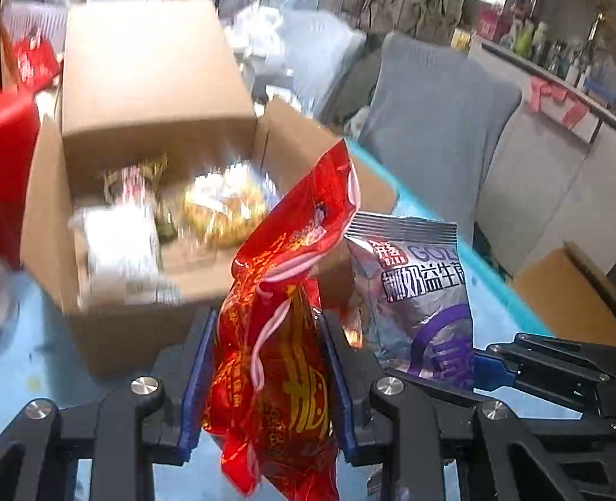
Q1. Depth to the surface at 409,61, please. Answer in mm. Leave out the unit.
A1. 894

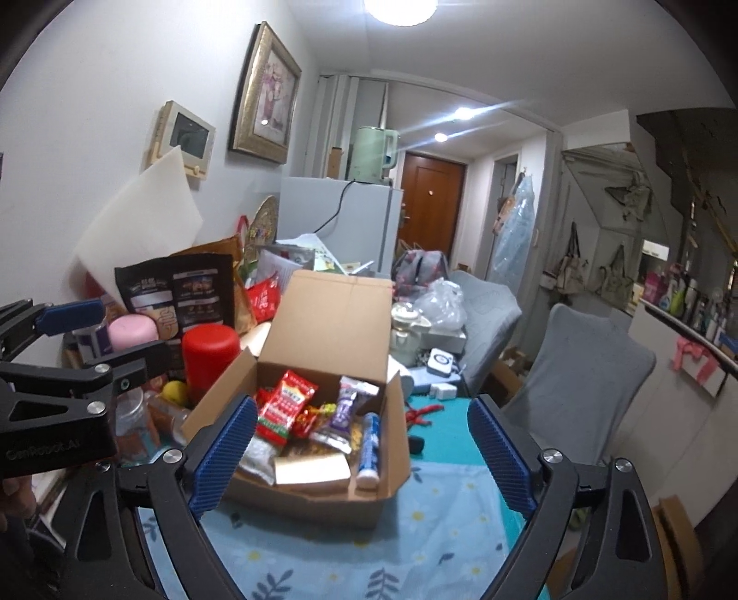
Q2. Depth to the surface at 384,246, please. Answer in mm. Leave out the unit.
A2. 1133

